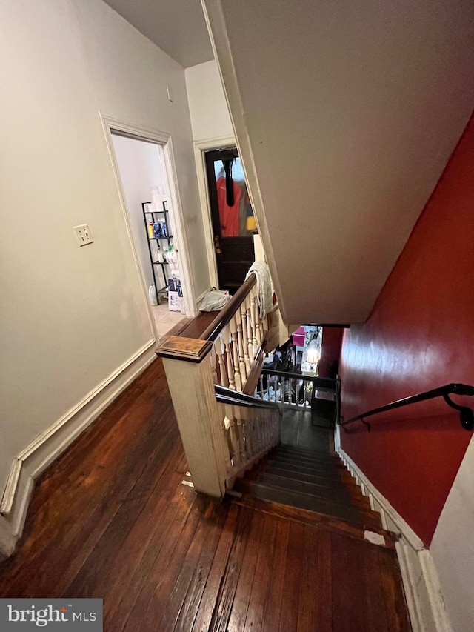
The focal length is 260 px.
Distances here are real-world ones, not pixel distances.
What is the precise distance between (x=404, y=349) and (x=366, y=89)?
3.11 feet

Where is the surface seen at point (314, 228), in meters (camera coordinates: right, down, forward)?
(0.30, -0.33, 0.98)

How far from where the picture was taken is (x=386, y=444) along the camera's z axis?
1.33 meters

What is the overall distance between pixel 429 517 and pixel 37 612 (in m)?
1.51

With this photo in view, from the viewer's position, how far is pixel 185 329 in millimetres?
3119

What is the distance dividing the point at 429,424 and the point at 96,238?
213 cm

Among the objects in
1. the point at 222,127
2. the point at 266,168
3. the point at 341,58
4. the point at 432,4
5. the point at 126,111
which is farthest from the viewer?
the point at 222,127

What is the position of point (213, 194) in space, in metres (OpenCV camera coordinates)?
(-0.31, -1.62, 3.41)

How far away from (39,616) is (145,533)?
0.41 meters

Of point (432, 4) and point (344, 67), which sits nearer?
point (432, 4)

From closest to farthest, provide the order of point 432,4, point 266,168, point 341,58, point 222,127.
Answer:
1. point 432,4
2. point 341,58
3. point 266,168
4. point 222,127

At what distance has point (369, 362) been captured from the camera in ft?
5.64

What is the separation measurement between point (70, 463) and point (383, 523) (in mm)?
1775

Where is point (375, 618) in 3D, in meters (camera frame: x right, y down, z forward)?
(0.49, 1.08, 0.91)

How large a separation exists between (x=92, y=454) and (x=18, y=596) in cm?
65

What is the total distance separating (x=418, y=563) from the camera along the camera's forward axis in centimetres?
91

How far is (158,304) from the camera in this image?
4031 millimetres

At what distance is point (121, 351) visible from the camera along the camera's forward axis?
83.7 inches

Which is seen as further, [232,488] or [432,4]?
[232,488]

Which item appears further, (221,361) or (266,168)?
(221,361)

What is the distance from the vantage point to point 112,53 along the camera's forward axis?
1919 mm

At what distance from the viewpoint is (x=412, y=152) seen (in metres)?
0.73

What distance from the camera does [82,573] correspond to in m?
1.08
